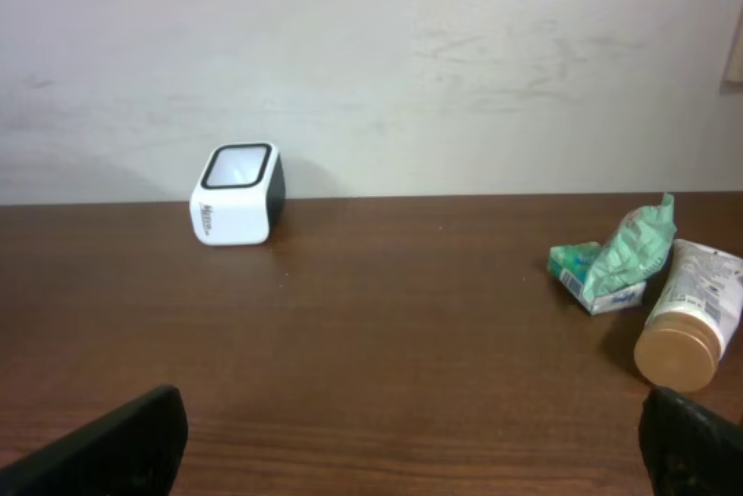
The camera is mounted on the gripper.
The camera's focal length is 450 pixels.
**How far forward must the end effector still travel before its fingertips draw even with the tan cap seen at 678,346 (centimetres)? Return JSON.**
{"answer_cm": 17.0}

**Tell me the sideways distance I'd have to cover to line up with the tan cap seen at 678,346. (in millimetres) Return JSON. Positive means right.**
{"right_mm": 179}

